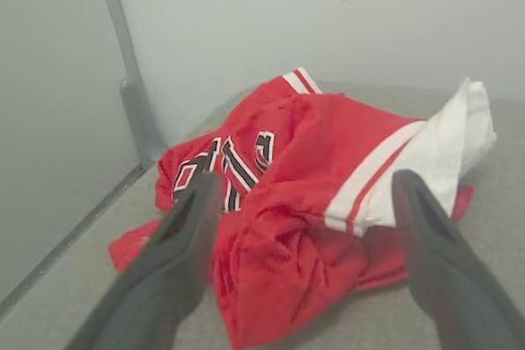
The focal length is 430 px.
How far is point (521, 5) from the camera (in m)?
0.529
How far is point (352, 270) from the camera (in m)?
0.219
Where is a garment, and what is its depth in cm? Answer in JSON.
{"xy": [306, 151], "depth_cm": 23.2}
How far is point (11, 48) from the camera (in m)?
0.549
